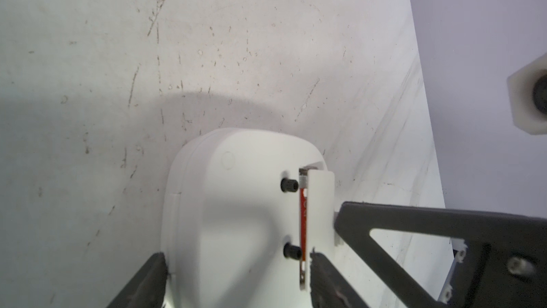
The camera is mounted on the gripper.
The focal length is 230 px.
### Measure how far the red strip located at (302,215) is from the gripper's fingertips.
A: 6.8 centimeters B: 4.3 centimeters
B: 4.3 centimeters

### fingers -> the white alarm located at (231,219): lateral, vertical, depth?
0.4 centimeters to the left / 1.7 centimeters up / 0.8 centimeters forward

